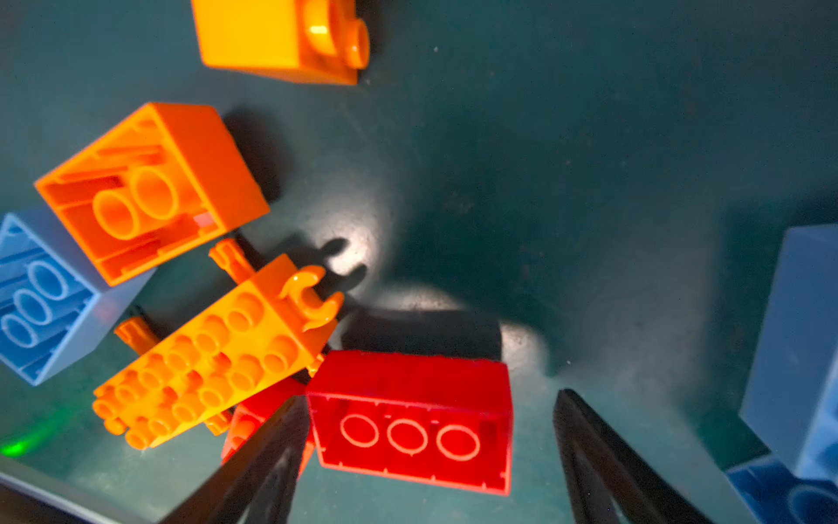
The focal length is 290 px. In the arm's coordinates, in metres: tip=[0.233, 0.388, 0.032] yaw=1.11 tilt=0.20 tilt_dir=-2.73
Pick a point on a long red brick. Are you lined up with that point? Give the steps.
Long red brick: pixel (408, 422)
Where the gripper would land: (416, 411)
Error right in the picture ≈ -0.002 m
Error up in the picture ≈ 0.001 m
Picture right, in the arm's axes = (cos(yaw), sin(yaw)) = (cos(1.11), sin(1.11)) = (0.445, 0.896)
Picture up, in the arm's axes = (-sin(yaw), cos(yaw)) = (-0.896, 0.445)
Move = error right × picture right + error up × picture up = -0.002 × (0.445, 0.896) + 0.001 × (-0.896, 0.445) = (-0.002, -0.001) m
New position = tip + move = (0.233, 0.388) + (-0.002, -0.001) = (0.231, 0.387) m
Length of the move = √((-0.002)² + (-0.001)²) = 0.002 m
Lined up (within 0.02 m)? 0.002 < 0.02, so yes
